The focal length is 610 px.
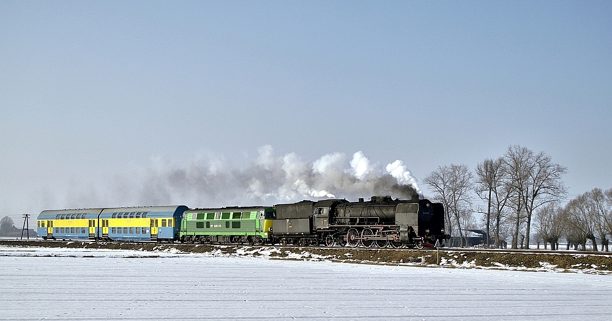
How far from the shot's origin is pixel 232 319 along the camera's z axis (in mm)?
14930

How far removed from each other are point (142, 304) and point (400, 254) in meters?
24.0

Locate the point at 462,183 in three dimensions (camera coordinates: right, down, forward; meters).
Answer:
(18.69, 2.78, 72.62)

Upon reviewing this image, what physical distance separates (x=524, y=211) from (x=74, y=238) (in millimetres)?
53409

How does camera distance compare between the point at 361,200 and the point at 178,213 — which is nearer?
the point at 361,200

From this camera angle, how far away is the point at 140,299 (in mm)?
18203

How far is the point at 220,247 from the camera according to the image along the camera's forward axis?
174 ft

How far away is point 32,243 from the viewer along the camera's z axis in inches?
2645

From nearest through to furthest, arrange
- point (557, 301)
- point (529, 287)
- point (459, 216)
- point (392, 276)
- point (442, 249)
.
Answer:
point (557, 301) → point (529, 287) → point (392, 276) → point (442, 249) → point (459, 216)

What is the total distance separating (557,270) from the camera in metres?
30.3

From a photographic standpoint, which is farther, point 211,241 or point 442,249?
point 211,241

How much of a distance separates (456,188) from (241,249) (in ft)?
106

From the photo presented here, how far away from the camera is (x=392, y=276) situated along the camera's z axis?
2764 centimetres

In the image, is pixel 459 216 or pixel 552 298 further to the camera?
pixel 459 216

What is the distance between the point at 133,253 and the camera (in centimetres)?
4997

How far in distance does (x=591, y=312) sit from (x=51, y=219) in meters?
75.4

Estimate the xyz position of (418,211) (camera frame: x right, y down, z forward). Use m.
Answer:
(8.06, 3.65, 43.62)

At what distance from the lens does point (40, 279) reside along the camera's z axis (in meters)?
23.7

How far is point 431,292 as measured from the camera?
2084 cm

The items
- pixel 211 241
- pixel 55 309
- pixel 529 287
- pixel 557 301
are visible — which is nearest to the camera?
pixel 55 309

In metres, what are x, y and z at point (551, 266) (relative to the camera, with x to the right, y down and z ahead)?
(12.65, 5.49, 31.34)

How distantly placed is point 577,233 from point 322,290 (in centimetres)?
6349

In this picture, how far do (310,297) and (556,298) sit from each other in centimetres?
789
